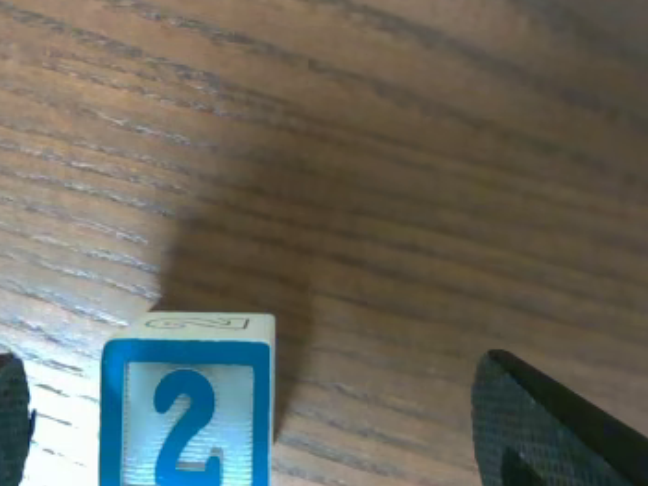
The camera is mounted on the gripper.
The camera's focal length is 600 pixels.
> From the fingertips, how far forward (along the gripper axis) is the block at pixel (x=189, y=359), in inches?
0.3
